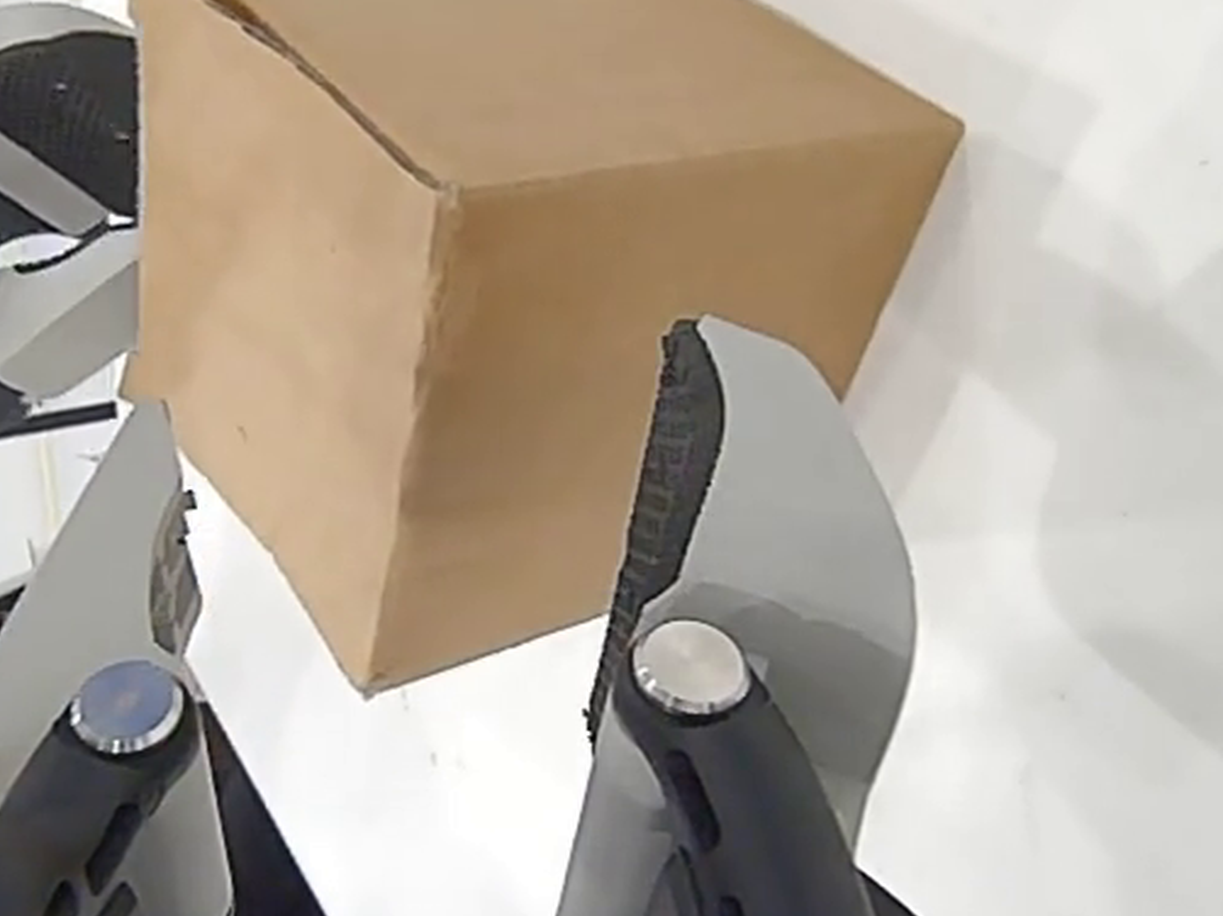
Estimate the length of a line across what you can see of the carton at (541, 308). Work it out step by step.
Actual size ≈ 11.4 cm
Edge pixels: (144, 322), (889, 296)
Size in pixels = √((889 − 144)² + (322 − 296)²) = 745 px
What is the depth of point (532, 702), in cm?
29.6
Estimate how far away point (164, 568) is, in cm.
10.5
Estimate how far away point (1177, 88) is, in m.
0.124
